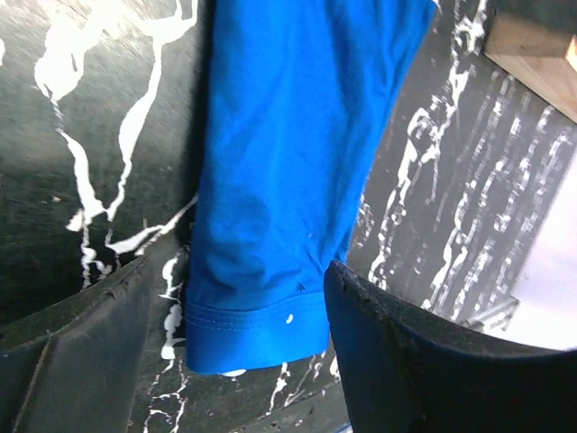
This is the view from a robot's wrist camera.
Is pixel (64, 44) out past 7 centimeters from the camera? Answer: yes
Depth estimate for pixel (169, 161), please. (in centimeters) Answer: approximately 13.9 centimeters
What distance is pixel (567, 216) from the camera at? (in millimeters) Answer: approximately 706 millimeters
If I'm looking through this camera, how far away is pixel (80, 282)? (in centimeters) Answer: approximately 13.0 centimeters
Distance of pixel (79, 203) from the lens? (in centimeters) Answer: approximately 12.0 centimeters
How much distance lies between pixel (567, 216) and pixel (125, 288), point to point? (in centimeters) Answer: approximately 78.7 centimeters
